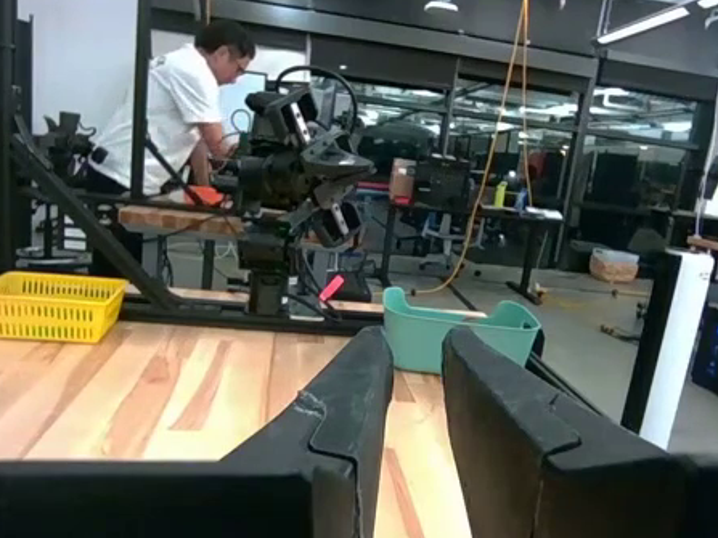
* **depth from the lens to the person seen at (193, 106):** 197.0 cm
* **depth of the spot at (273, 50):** 418.4 cm
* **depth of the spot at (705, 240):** 335.0 cm
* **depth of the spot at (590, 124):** 454.4 cm
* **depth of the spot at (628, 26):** 411.2 cm
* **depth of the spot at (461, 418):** 9.1 cm
